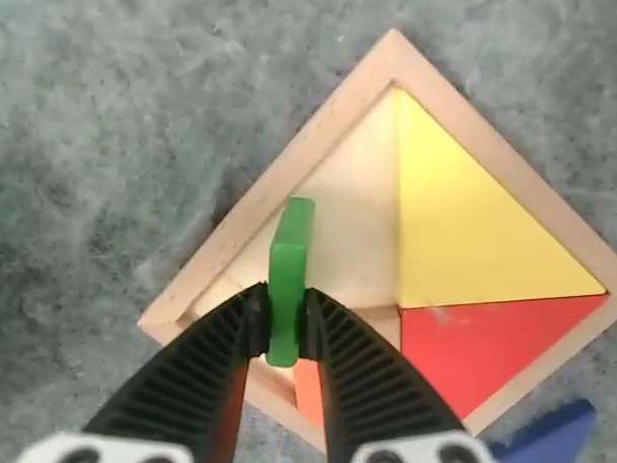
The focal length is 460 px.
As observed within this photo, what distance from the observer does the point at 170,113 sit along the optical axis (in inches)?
5.46

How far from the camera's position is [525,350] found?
15.9cm

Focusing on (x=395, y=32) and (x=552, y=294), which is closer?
(x=395, y=32)

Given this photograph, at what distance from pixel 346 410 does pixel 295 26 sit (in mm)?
102

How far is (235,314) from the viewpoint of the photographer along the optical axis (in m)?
0.111

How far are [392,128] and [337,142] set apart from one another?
17 mm

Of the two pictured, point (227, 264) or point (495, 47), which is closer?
point (495, 47)

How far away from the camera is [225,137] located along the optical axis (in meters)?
0.141

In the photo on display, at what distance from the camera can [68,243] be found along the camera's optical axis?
15.3 centimetres

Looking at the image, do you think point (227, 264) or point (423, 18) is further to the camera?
point (227, 264)

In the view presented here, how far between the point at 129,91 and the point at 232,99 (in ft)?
0.100

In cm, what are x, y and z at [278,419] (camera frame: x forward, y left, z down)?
(16.5, 1.1, 6.7)

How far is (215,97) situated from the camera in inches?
5.40

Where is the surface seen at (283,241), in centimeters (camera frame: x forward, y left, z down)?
(11.7, 0.6, 0.3)

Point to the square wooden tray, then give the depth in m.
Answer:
(318, 139), 0.135 m

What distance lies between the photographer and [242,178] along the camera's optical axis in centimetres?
14.5

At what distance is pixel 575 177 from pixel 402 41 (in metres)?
0.071

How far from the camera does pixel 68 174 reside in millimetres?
145

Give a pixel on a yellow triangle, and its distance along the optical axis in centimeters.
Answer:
(465, 228), 14.4 centimeters
